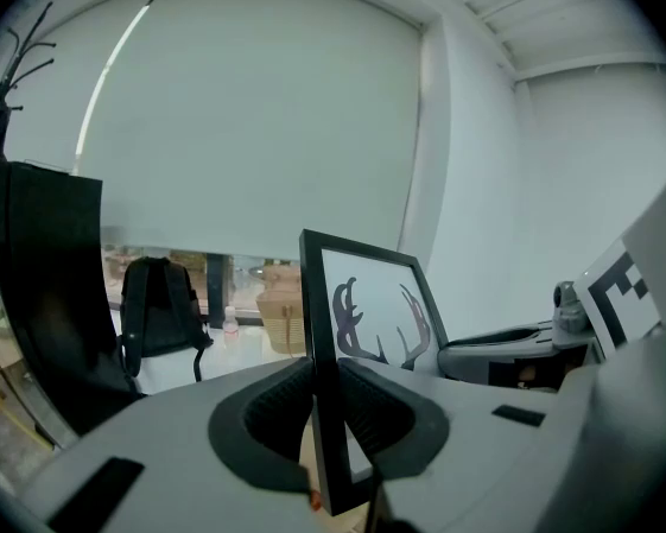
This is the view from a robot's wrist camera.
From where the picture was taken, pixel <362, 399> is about 8.0 cm away.
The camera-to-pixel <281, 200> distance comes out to 65.8 cm.
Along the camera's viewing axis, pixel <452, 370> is 13.6 cm out.
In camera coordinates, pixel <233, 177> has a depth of 57.1 cm.
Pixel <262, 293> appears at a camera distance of 69.5 cm.
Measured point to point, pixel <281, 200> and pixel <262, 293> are 38.6 cm apart.
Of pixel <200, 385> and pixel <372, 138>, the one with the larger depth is pixel <372, 138>.
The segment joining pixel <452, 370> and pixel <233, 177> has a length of 77.9 cm.
